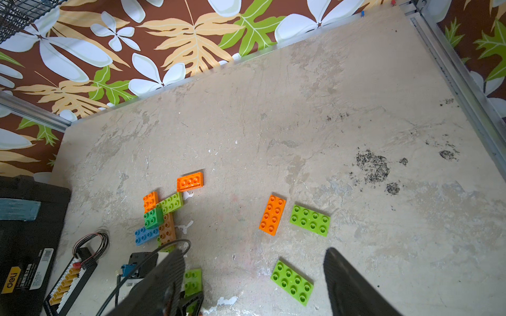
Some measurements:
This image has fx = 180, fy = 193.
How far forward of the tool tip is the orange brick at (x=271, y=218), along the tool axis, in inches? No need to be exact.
7 in.

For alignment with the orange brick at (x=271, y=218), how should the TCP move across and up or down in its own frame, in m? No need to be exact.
Right: 0.03 m / down: 0.16 m.

